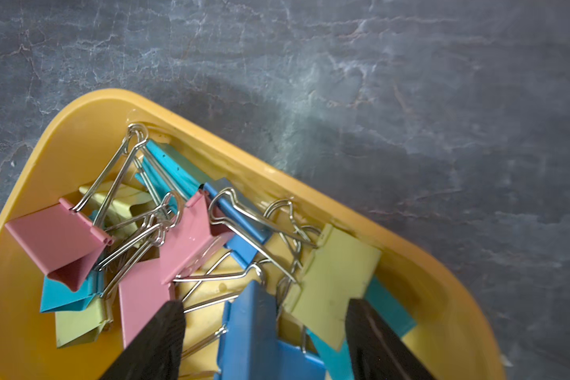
1. Of the right or left border of the picture, which does the pink clip at 57,235 sit away from?
right
2. After a horizontal flip of the picture, would the blue clip at 391,312 sit further to the right or left than the pink clip at 57,235?
left
